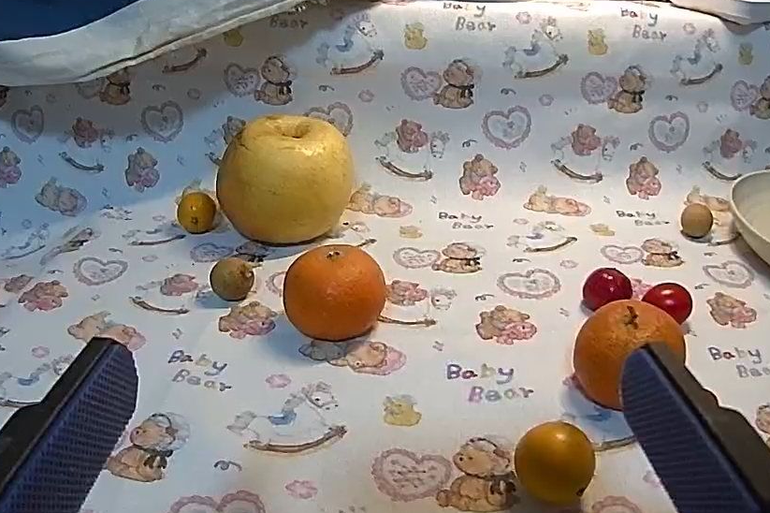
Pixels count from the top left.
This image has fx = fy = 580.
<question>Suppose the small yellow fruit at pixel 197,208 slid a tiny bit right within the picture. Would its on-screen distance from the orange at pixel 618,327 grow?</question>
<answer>No.</answer>
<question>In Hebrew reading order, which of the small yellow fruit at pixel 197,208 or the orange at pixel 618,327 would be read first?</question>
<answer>The orange.</answer>
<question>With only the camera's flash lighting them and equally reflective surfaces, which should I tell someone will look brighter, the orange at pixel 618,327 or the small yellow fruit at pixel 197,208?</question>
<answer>The orange.</answer>
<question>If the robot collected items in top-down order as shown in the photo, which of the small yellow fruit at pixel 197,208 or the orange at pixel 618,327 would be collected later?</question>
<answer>The orange.</answer>
